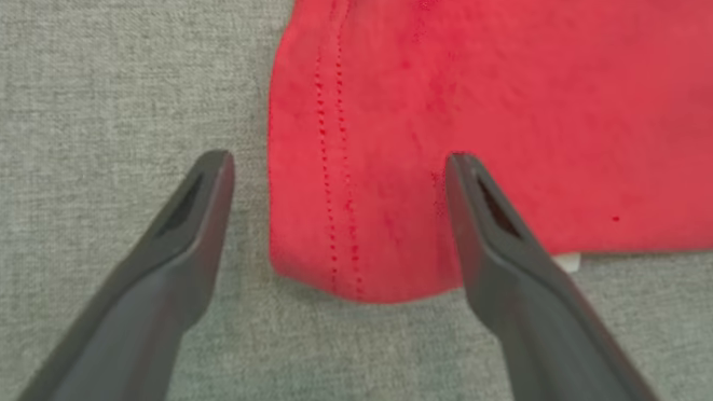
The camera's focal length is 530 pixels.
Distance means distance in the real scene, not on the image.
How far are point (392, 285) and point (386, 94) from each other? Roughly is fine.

5 centimetres

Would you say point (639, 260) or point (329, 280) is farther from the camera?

point (639, 260)

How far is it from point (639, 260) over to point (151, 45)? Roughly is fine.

15 centimetres

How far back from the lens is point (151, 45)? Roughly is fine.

13 centimetres

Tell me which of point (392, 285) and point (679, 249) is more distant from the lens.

point (679, 249)

